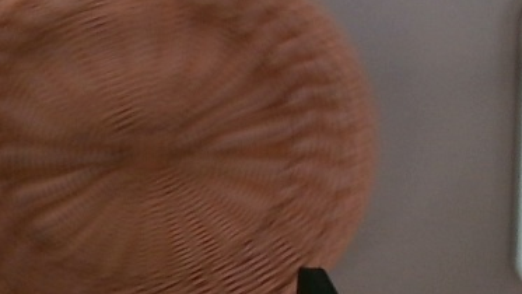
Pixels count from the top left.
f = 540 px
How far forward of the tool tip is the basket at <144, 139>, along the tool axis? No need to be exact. The basket at <144, 139>: 0.23 m.
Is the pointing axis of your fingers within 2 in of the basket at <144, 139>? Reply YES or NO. YES
